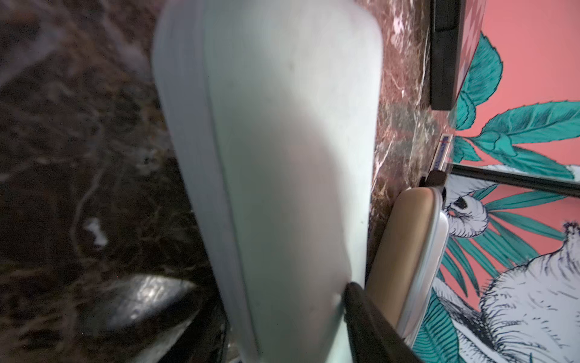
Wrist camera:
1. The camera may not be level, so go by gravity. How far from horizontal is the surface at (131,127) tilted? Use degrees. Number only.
0
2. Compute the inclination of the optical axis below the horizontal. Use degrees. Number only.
41
